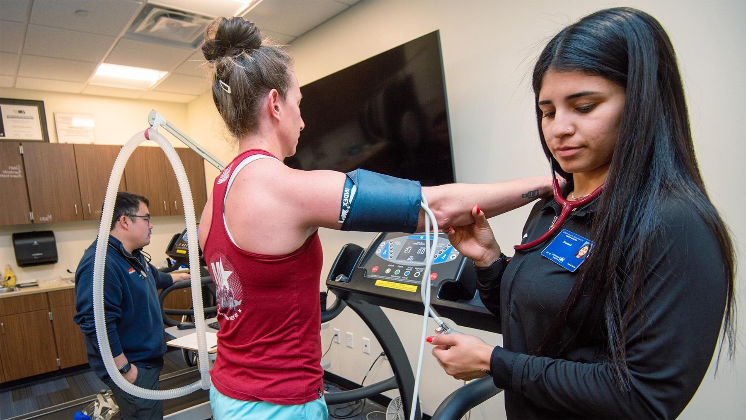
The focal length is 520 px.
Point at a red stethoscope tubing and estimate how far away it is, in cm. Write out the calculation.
Location: (563, 214)
Opposite edges: (523, 250), (602, 183)
Size in the image = √((602 - 523)² + (250 - 183)²) = 104 px
Real size ≈ 18.2 cm
Distance from the camera = focal length × real size / size in the image = 520 × 18.2 / 104 = 91.0 cm
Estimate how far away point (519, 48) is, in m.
2.006
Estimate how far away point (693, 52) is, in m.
1.571
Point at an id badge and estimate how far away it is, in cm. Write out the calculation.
Location: (567, 250)
Opposite edges: (541, 253), (592, 247)
Size in the image = √((592 - 541)² + (253 - 247)²) = 51 px
Real size ≈ 8.5 cm
Distance from the camera = focal length × real size / size in the image = 520 × 8.5 / 51 = 86.7 cm
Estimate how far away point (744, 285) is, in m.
1.485
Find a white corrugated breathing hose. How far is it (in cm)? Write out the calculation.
Location: (192, 260)
Opposite edges: (153, 399), (156, 117)
Size in the image = √((156 - 153)² + (399 - 117)²) = 282 px
Real size ≈ 79.4 cm
Distance from the camera = focal length × real size / size in the image = 520 × 79.4 / 282 = 146.4 cm
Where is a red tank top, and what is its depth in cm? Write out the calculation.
Location: (264, 312)
Opposite edges: (233, 160), (287, 404)
Size in the image = √((287 - 233)² + (404 - 160)²) = 250 px
Real size ≈ 48.7 cm
Distance from the camera = focal length × real size / size in the image = 520 × 48.7 / 250 = 101.3 cm
